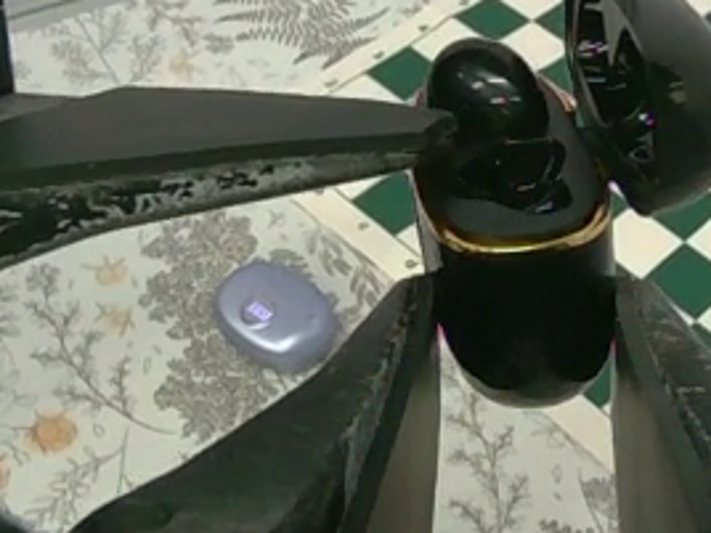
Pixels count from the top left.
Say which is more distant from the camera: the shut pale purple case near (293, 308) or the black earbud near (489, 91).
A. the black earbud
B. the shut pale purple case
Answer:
B
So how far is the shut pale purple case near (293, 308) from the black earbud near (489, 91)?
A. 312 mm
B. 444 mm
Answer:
B
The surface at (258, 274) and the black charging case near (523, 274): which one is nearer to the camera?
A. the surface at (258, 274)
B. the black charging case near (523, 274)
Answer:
B
